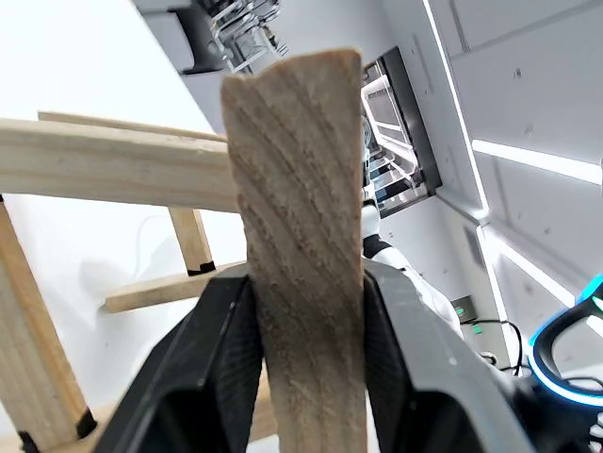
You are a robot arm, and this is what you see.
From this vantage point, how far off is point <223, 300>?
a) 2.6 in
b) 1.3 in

a

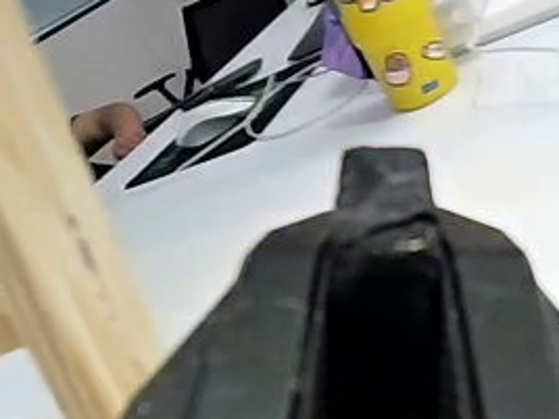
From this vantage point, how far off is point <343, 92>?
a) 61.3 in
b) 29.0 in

b

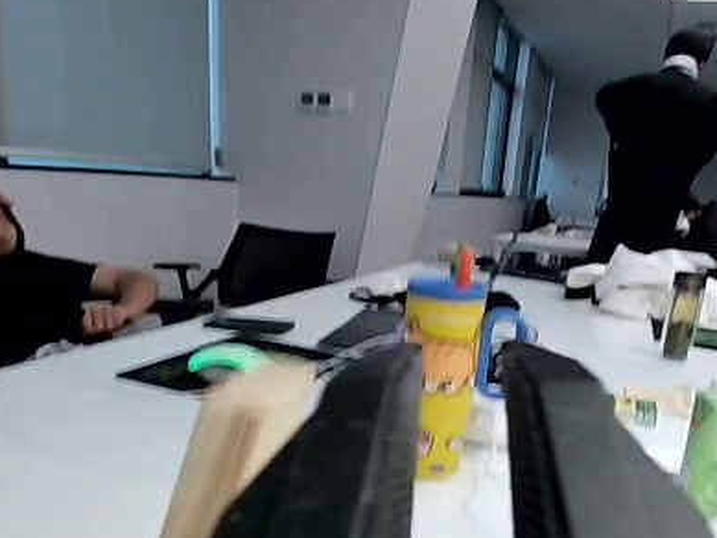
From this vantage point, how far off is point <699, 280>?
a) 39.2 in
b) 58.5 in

a

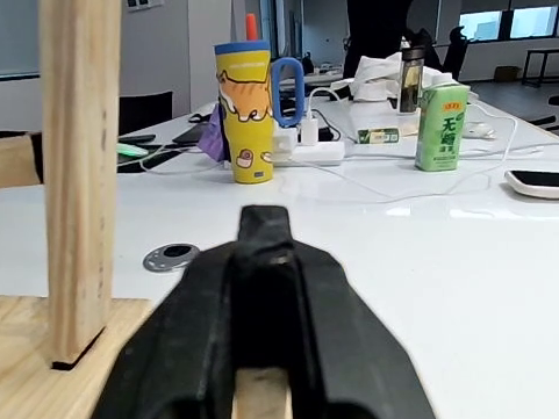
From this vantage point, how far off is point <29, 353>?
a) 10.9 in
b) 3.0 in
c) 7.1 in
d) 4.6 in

c

